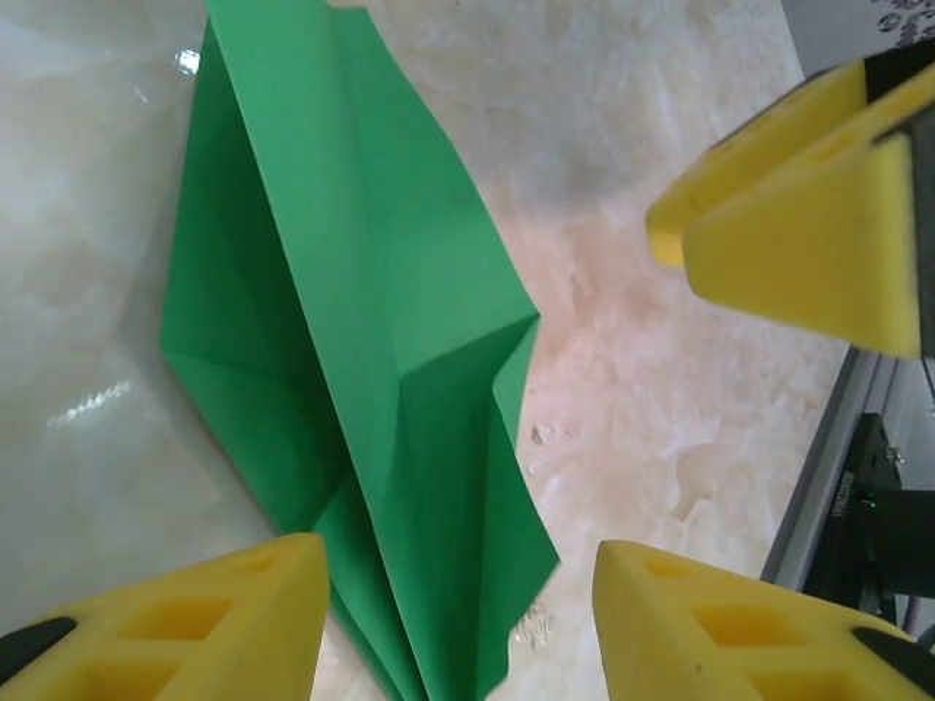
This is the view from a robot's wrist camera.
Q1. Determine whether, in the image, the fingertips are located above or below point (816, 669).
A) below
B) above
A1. B

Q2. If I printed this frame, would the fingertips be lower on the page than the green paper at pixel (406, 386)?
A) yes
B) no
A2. A

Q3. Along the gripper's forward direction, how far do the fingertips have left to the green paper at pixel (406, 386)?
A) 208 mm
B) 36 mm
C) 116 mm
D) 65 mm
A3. D

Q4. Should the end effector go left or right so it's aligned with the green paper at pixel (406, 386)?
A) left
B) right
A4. A

